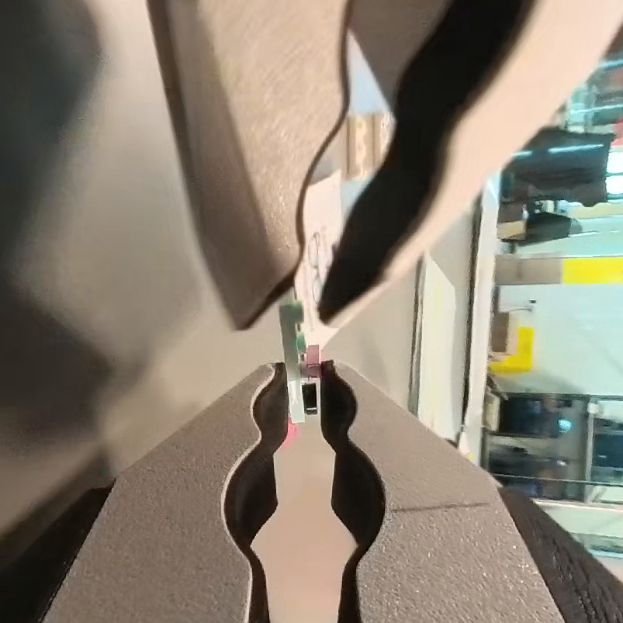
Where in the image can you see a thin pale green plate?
[295,375]

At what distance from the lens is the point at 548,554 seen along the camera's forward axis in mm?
79

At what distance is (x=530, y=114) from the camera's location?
106 mm

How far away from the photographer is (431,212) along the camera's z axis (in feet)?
0.36

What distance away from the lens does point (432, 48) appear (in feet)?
0.35

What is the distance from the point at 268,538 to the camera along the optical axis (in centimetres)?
18.2

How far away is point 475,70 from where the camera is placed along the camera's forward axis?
0.10 meters

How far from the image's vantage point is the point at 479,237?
1.915ft
